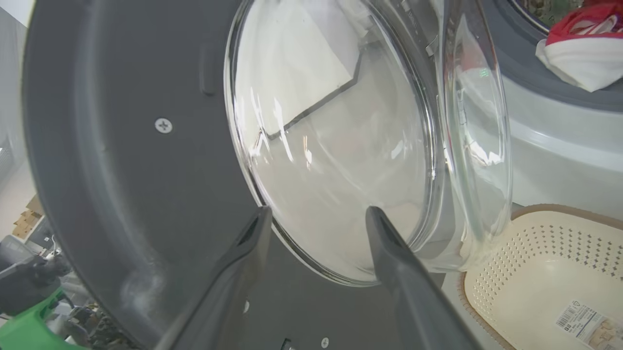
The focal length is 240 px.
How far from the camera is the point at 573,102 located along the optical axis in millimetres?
259

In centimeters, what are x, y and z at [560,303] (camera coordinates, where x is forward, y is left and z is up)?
(37.1, -42.2, -21.7)

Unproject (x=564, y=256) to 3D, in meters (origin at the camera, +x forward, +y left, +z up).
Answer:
(0.376, -0.430, -0.139)

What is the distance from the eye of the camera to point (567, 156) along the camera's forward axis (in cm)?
30.0

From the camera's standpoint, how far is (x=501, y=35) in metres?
0.282

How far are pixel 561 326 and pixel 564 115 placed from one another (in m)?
0.341

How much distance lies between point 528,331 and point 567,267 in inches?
5.07

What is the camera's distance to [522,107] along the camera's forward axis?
0.315m

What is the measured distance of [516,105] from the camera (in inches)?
12.63

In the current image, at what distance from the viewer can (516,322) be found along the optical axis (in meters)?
0.392

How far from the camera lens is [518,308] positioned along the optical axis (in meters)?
0.399

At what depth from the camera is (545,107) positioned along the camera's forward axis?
0.290 meters

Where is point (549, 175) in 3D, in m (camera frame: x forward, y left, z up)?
(0.349, -0.369, -0.002)

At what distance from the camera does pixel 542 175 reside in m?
0.361

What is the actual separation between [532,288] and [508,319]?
0.070 meters
